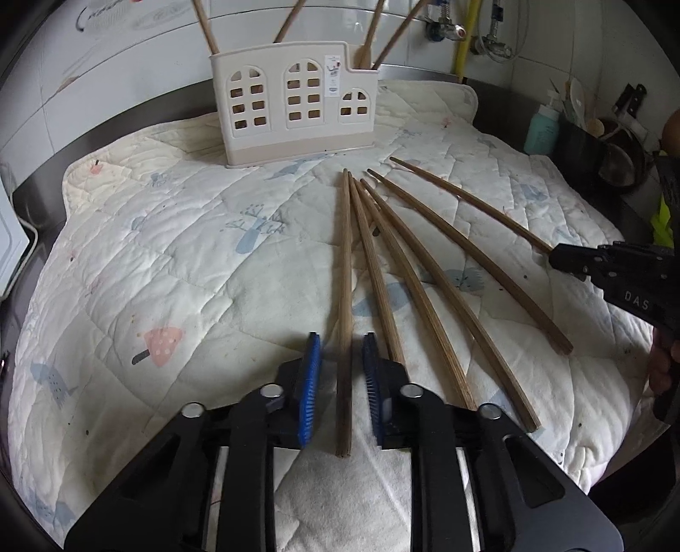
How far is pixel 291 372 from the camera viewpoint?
90 mm

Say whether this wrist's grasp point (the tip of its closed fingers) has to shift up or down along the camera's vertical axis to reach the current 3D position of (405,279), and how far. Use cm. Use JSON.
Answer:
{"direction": "up", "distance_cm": 3.2}

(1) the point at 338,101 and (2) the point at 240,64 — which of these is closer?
(2) the point at 240,64

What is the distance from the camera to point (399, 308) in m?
0.141

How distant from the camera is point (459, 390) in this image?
10.5cm

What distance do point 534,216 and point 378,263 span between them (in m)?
0.193

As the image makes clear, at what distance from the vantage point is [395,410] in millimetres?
70

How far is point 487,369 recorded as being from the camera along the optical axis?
0.114 meters

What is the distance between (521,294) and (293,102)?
28.0 cm

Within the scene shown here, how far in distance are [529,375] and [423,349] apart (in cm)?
6.5

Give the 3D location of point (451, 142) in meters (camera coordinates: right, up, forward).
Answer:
(0.171, 0.210, 0.351)

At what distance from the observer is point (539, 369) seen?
0.109 meters

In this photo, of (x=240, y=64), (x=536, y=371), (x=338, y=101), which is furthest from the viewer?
(x=338, y=101)

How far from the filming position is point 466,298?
0.481ft

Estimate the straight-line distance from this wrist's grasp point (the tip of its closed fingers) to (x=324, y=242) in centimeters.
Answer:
7.5

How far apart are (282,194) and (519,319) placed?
0.211 metres

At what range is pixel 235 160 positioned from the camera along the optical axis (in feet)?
0.875

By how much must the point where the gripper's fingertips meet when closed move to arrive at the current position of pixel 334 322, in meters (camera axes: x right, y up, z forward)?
(-0.004, 0.010, 0.005)

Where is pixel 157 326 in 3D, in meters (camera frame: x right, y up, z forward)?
(-0.112, -0.031, 0.127)

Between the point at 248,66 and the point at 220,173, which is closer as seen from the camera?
the point at 248,66

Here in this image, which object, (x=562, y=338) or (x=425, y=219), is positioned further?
(x=425, y=219)

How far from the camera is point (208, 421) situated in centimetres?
6.0

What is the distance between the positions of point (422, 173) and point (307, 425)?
0.839 feet

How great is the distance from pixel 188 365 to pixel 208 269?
69 mm

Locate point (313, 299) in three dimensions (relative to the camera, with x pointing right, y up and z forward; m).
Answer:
(-0.016, -0.014, 0.145)

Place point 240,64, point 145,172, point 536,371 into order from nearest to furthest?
point 536,371 → point 240,64 → point 145,172

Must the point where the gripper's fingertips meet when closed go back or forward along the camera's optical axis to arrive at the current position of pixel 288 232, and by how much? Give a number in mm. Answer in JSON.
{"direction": "forward", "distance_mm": 55}
